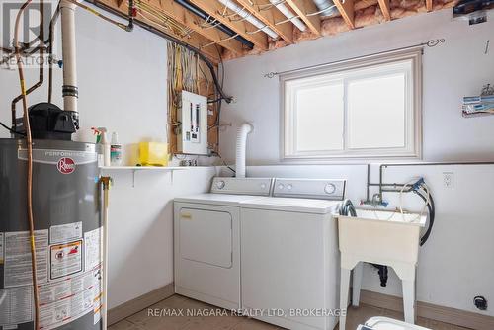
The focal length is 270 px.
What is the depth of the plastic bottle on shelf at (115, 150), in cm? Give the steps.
Edges: (115, 132), (114, 165)
Physical size ≈ 24.9 cm
Size in pixels = √((115 - 114)² + (165 - 132)²) = 33 px
Depth = focal length · physical size / size in pixels = 270 · 24.9 / 33 = 203.7 cm
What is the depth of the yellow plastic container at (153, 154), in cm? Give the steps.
Edges: (138, 155), (169, 155)
Physical size ≈ 25.5 cm
Size in pixels = 169 - 138 = 31 px
Depth = focal length · physical size / size in pixels = 270 · 25.5 / 31 = 222.1 cm
